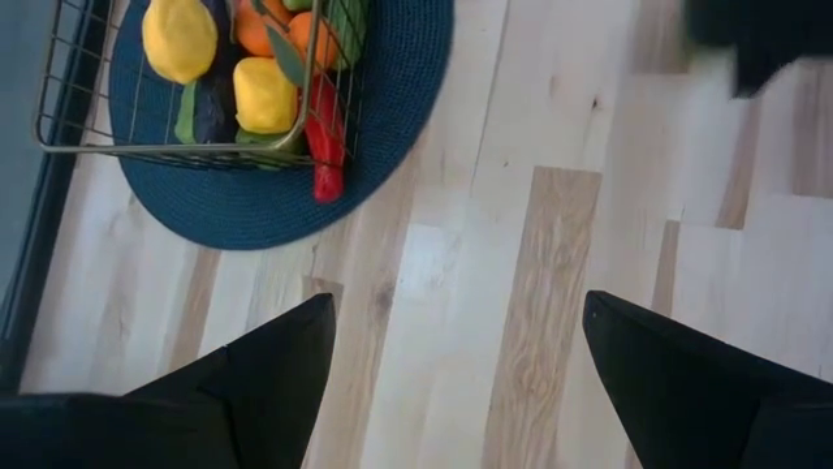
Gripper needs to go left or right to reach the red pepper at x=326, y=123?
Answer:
Left, judging by the image.
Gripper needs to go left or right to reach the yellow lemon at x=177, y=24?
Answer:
Left, judging by the image.
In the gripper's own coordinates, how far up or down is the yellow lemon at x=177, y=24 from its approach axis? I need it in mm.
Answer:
It's 99 millimeters up in the gripper's frame.
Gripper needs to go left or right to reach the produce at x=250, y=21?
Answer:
Left, judging by the image.
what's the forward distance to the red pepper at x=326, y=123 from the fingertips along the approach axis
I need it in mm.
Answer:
About 231 millimeters along the axis.
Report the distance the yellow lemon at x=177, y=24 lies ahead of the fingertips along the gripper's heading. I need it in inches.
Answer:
Still 9.5 inches.
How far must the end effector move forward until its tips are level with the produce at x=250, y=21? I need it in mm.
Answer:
247 millimeters in the pointing direction.
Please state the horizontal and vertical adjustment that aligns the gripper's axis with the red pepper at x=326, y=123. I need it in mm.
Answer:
You'd move 82 millimeters left and 29 millimeters up.
